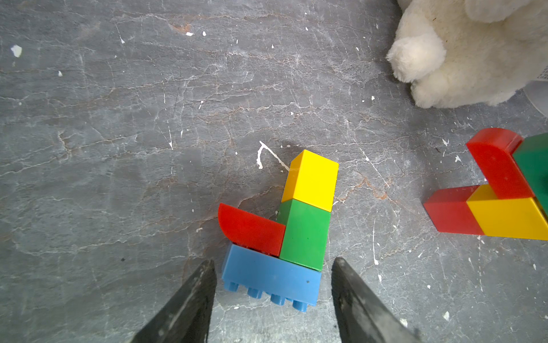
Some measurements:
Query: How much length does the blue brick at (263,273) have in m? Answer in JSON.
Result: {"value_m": 0.07}
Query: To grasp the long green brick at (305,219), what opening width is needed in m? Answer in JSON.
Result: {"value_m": 0.03}
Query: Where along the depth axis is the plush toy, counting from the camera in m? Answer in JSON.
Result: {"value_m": 0.21}
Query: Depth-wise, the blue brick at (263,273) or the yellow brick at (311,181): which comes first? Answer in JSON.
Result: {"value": "blue brick"}
